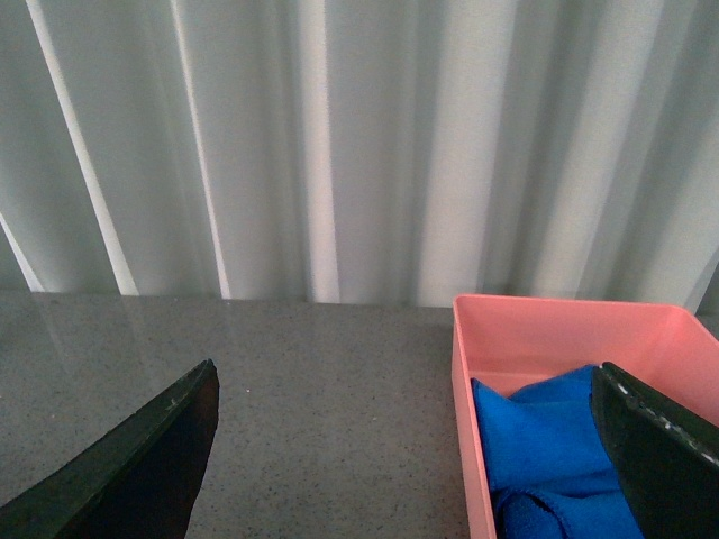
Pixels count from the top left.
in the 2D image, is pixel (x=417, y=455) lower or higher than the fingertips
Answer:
Lower.
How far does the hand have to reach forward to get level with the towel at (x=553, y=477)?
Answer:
About 5.9 inches.
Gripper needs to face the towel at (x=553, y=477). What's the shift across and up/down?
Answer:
Right 5.7 inches; down 9.7 inches.
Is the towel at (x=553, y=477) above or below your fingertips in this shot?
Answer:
Below.
